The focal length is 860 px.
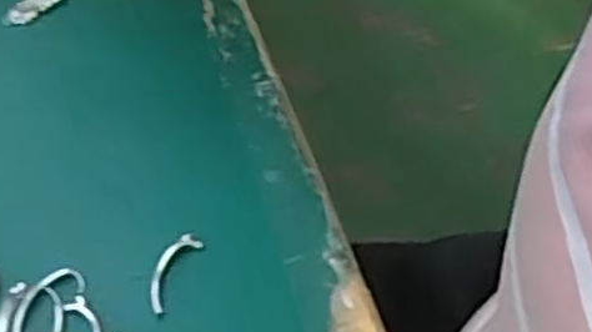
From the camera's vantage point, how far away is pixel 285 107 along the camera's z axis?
35.4 centimetres

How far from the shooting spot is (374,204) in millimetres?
1200

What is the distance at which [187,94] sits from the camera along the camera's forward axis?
13.94 inches

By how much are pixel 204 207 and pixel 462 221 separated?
2.978 ft

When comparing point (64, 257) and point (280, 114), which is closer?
point (64, 257)

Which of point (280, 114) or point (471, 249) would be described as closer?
point (280, 114)

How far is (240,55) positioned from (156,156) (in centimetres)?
6.0

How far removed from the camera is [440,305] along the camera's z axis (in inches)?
17.67

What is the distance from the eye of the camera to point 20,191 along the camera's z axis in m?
0.321

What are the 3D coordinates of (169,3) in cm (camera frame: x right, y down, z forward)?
(-5.7, -7.3, 38.4)

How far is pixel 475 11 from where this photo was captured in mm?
1321

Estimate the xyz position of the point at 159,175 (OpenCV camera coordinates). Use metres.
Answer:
(-0.053, 0.004, 0.331)

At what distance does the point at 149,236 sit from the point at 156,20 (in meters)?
0.111

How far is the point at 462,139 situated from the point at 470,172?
0.055m

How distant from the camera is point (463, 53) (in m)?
1.308

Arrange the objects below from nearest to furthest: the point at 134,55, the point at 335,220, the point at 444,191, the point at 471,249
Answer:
the point at 335,220 < the point at 134,55 < the point at 471,249 < the point at 444,191

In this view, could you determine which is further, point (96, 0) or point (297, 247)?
point (96, 0)

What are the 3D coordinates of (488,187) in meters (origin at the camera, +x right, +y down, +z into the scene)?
(0.255, 0.029, 1.210)

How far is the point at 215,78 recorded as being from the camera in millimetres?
358

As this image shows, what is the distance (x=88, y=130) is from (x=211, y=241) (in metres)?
0.072

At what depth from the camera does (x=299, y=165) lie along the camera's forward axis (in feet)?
1.112

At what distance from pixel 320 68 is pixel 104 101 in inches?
37.54

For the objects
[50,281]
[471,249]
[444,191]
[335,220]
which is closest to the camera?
[50,281]
